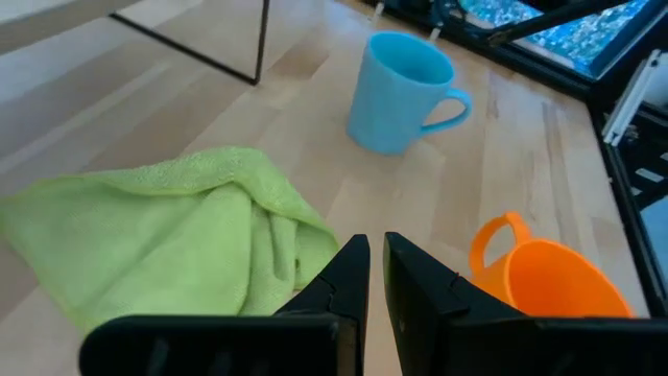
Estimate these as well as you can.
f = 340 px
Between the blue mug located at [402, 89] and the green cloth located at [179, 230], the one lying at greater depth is the blue mug.
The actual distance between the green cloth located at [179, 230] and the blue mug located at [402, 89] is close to 21 cm.
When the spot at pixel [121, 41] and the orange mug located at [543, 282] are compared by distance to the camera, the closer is the orange mug located at [543, 282].
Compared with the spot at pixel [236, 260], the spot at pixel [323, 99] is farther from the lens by 18 cm.
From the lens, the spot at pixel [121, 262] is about 22 cm away.
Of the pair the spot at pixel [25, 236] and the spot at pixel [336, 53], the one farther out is the spot at pixel [336, 53].
